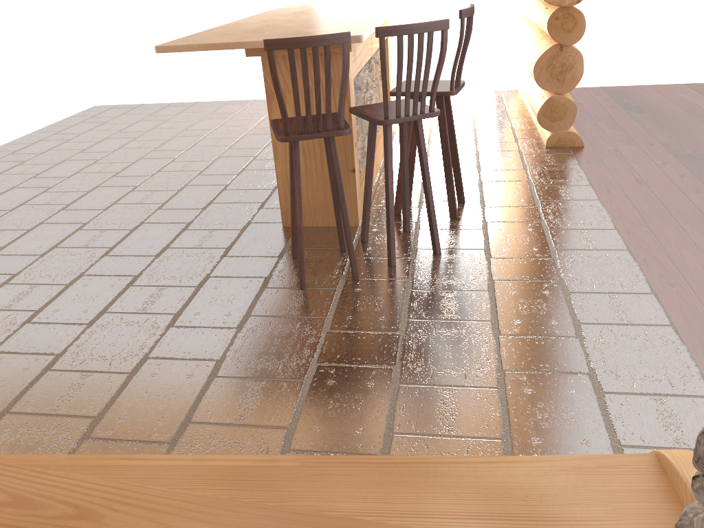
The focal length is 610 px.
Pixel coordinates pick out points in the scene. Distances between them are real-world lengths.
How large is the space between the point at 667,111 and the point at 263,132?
425 centimetres

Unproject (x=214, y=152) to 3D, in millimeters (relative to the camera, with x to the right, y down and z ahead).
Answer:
(-1361, -1102, 6049)

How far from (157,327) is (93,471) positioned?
4.00 feet

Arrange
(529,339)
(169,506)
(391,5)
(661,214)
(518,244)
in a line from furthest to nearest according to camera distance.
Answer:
(391,5) → (661,214) → (518,244) → (529,339) → (169,506)

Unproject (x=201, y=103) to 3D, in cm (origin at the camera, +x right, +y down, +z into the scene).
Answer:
(-206, -220, 836)

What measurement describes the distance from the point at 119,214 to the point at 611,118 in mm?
4811

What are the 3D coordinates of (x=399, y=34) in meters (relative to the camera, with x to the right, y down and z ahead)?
(0.23, -1.12, 2.98)

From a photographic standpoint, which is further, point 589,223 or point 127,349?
point 589,223

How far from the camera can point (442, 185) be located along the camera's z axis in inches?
187

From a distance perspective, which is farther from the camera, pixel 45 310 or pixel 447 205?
pixel 447 205

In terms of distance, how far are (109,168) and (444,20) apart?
3924 millimetres

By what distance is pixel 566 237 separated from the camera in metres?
3.76

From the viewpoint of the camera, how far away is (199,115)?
25.2 ft

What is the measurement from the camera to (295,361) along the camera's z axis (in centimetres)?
277

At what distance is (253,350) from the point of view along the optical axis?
288 centimetres

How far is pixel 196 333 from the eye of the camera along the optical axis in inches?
120

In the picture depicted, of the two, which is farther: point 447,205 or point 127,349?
point 447,205

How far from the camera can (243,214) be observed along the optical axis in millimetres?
4477

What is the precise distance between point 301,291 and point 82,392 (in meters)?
1.21

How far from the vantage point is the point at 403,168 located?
374cm

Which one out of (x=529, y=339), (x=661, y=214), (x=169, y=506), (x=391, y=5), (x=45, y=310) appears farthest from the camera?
(x=391, y=5)

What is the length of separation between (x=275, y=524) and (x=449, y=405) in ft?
3.81

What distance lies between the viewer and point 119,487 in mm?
1584
